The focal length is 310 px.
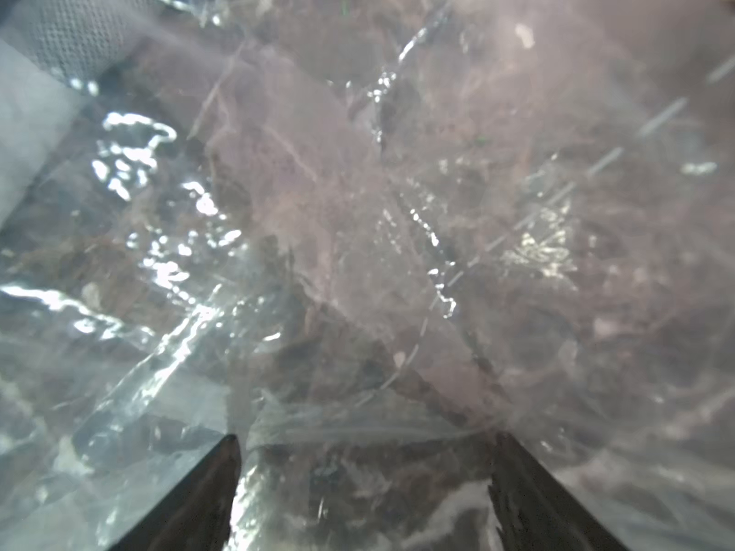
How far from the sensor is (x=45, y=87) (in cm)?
13.4

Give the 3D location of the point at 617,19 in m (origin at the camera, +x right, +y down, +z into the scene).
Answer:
(0.088, -0.084, 0.110)

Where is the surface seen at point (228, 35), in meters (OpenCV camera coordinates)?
(-0.058, -0.093, 0.127)

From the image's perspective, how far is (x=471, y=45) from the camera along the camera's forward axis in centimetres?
11.5

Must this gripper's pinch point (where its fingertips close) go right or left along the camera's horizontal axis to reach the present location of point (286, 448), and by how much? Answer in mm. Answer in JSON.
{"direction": "left", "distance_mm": 27}

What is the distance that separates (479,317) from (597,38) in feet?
0.331

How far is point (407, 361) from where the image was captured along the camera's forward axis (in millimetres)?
105

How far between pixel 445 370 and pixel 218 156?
4.47 inches

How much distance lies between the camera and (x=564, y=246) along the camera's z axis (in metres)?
0.103

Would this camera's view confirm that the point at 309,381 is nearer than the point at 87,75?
Yes

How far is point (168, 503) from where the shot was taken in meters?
0.066

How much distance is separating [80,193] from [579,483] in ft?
0.681

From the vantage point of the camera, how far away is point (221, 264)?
11.6 cm

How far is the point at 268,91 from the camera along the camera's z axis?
122 millimetres

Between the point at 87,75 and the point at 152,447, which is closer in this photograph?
the point at 152,447

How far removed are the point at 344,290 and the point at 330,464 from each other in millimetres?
55

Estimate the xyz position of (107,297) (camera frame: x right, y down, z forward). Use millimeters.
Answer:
(-102, 8, 120)

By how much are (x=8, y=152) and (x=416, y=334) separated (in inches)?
7.45

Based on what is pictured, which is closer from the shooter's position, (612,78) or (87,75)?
(612,78)

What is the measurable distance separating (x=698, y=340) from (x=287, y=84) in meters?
0.162

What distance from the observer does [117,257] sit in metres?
0.121

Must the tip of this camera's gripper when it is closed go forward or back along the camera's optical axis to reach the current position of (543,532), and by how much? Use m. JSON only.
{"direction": "back", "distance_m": 0.025}

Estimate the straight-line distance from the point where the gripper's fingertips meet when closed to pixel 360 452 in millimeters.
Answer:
9

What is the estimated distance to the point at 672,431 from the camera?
0.094 metres

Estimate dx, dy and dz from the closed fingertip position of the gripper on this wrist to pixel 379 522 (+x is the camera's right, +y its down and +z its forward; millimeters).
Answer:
(5, 24, 5)
